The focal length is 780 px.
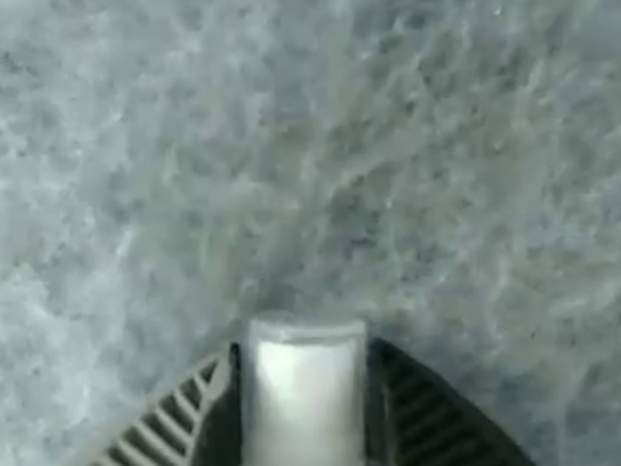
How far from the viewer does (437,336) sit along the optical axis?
11.5cm

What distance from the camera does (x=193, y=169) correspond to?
0.11 metres

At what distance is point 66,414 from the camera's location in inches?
4.68

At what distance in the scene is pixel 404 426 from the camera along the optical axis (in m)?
0.10

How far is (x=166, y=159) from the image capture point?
0.11m

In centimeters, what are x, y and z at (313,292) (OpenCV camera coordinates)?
(0.1, 0.9, 11.5)

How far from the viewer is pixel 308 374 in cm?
11.2

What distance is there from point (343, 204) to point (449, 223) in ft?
0.05

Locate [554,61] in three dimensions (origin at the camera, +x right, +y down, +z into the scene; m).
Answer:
(0.033, -0.023, 0.108)

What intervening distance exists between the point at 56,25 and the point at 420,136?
0.05 meters

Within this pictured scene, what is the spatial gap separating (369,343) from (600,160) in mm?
42

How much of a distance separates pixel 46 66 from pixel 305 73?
0.04m

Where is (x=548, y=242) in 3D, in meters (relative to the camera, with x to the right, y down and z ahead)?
(0.034, 0.001, 0.112)

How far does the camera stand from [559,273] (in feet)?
0.37

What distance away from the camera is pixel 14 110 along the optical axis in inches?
4.37

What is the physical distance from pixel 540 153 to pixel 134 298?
0.06m

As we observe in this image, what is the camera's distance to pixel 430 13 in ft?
0.35
